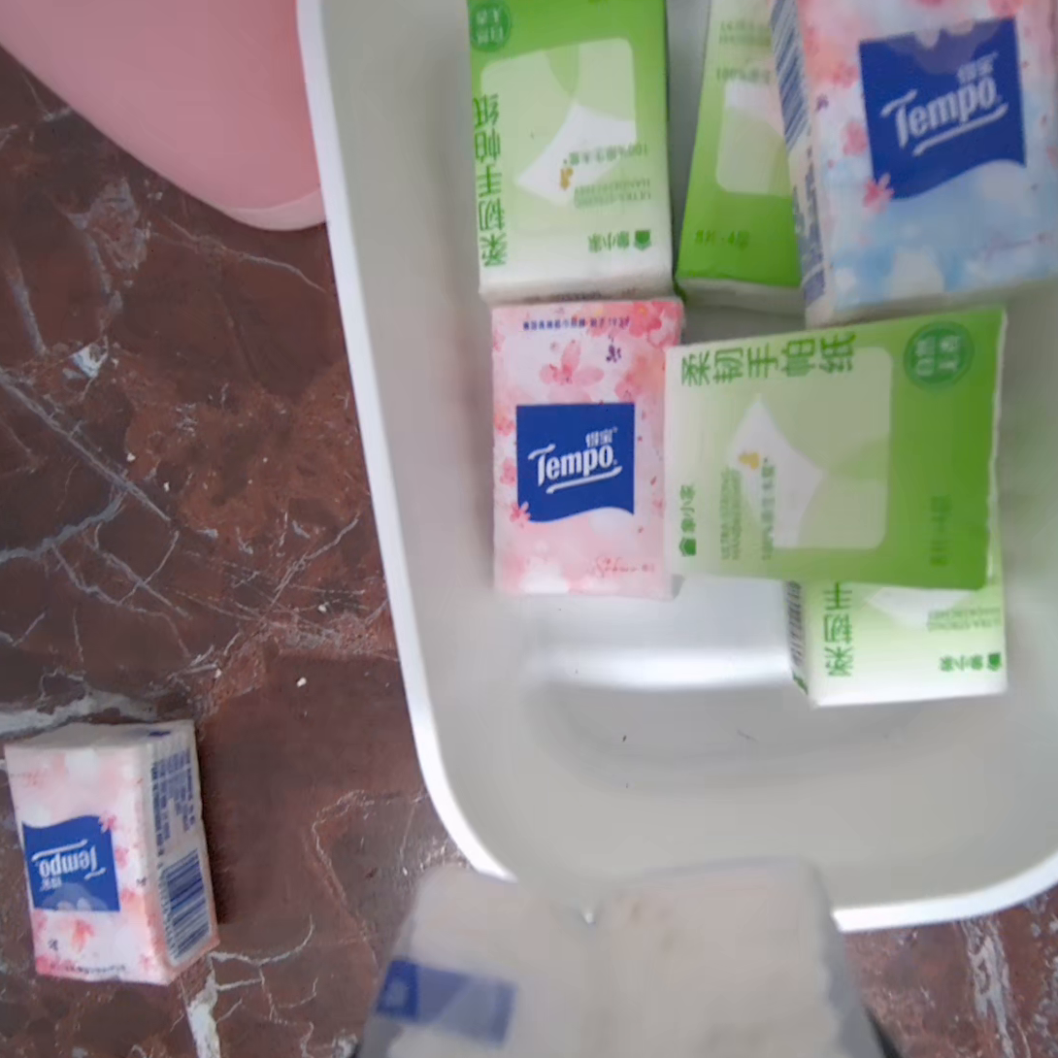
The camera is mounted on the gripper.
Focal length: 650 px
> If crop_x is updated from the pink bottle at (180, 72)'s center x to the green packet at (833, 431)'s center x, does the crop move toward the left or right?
Right.
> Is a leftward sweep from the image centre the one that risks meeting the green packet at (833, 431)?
No.
